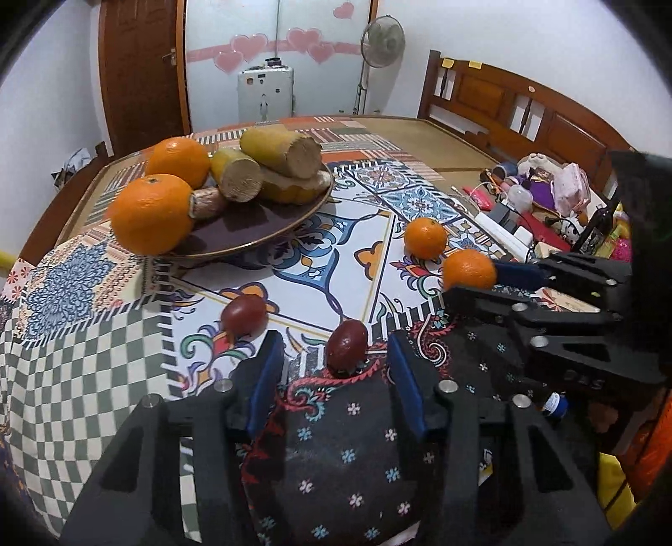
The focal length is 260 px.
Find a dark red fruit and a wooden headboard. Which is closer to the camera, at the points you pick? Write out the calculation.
Dark red fruit: at (348, 342), depth ~ 12.2 cm
Wooden headboard: at (484, 95), depth ~ 97.5 cm
Comparison: 12.2 < 97.5
Answer: dark red fruit
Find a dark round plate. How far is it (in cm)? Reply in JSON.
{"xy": [255, 222], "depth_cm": 19.8}
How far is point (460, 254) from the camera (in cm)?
15.2
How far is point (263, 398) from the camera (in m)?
0.078
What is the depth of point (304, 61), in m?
1.530
